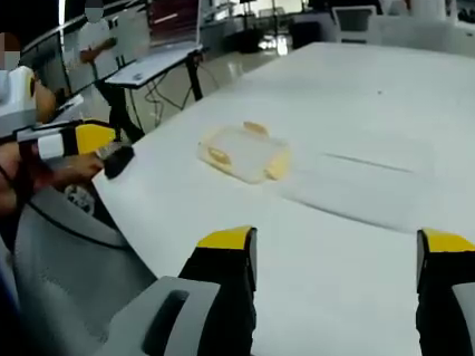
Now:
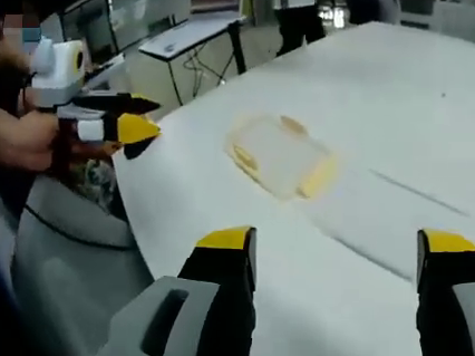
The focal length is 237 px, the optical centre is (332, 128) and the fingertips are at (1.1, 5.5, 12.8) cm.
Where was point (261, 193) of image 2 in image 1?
[234, 182]
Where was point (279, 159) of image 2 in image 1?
[247, 155]
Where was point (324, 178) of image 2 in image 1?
[289, 164]
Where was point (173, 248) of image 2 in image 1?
[166, 242]
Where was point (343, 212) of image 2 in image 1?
[308, 185]
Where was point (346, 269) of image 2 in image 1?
[319, 226]
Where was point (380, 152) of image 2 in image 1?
[333, 139]
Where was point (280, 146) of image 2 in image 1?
[247, 145]
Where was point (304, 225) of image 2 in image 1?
[276, 199]
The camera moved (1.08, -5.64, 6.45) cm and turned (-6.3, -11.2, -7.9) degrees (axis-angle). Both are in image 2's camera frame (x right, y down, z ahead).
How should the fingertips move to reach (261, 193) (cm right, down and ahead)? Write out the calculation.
Same point in image 1: (234, 182)
Lens distortion: small
With the camera's turn undone = (234, 182) rotated by (6.3, 11.2, 7.9) degrees = (282, 143)
Parallax in y = 143 - 193 = -50 px
Pixels from centre = 143 - 128 = 15 px
Depth = (focal length * move down - pixels from centre * move ahead) / parallax = (237 * (-5.64) - 15 * 6.45) / (-50) = (-1336.68 - 96.75) / (-50) = -1433.43 / (-50) = 28.7 cm
Right of the camera: about -9.2 cm
Down from the camera: about 8.5 cm
From the fingertips = (right, down, depth) - fingertips = (-9.2, 8.5, 28.7) - (1.1, 5.5, 12.8) = (-10.3, 3.0, 15.9) cm
If I closed now, would that point be between the fingertips? no
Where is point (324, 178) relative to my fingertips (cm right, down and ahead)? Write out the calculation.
Same point in image 1: (289, 164)
Lens distortion: small
With the camera's turn undone = (289, 164) rotated by (6.3, 11.2, 7.9) degrees = (333, 134)
Parallax in y = 134 - 178 = -44 px
Pixels from centre = 134 - 128 = 6 px
Depth = (focal length * move down - pixels from centre * move ahead) / parallax = (237 * (-5.64) - 6 * 6.45) / (-44) = (-1336.68 - 38.7) / (-44) = -1375.38 / (-44) = 31.3 cm
Right of the camera: about -1.1 cm
Down from the camera: about 6.8 cm
From the fingertips = (right, down, depth) - fingertips = (-1.1, 6.8, 31.3) - (1.1, 5.5, 12.8) = (-2.2, 1.3, 18.5) cm
If I closed now, would that point be between the fingertips? no
